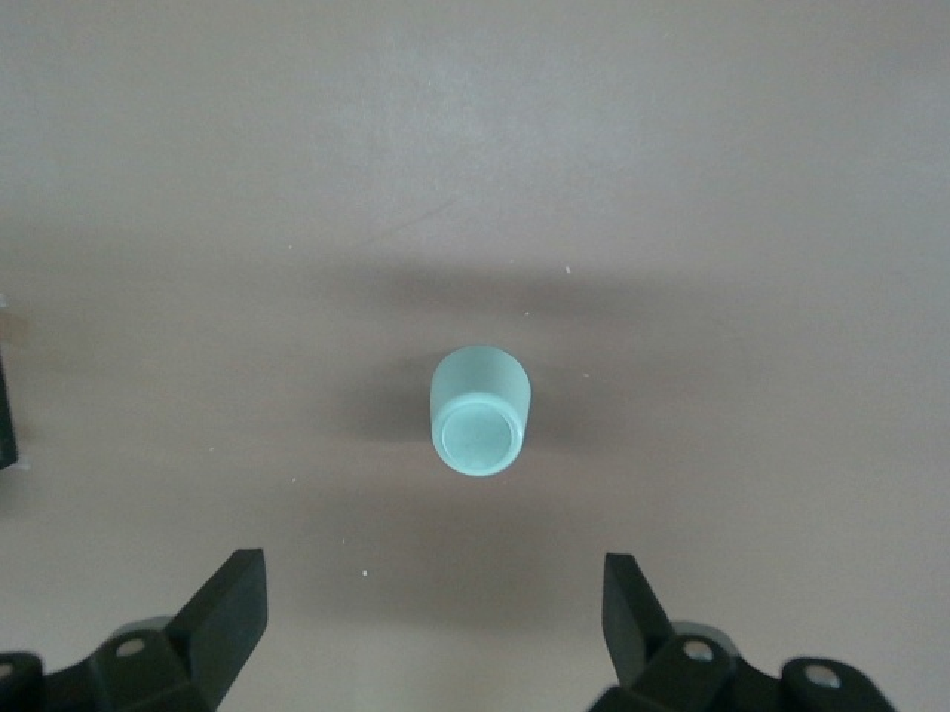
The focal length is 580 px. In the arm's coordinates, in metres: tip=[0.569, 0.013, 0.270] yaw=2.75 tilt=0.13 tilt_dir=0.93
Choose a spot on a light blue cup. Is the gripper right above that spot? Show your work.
Light blue cup: at (480, 401)
Going straight down, the gripper lands at: (470, 361)
Offset right in the image: about 0.008 m
Offset up in the image: about -0.011 m
Image right, in the arm's axes = (cos(yaw), sin(yaw)) = (cos(2.75), sin(2.75)) = (-0.924, 0.382)
Image up, in the arm's axes = (-sin(yaw), cos(yaw)) = (-0.382, -0.924)
Move = offset right * image right + offset up * image up = 0.008 * (-0.924, 0.382) + (-0.011) * (-0.382, -0.924) = (-0.003, 0.013) m
New position = tip + move = (0.569, 0.013) + (-0.003, 0.013) = (0.566, 0.026) m
Length of the move = sqrt((-0.003)^2 + 0.013^2) = 0.013 m
Lined up (within 0.02 m)? 0.013 < 0.02, so yes
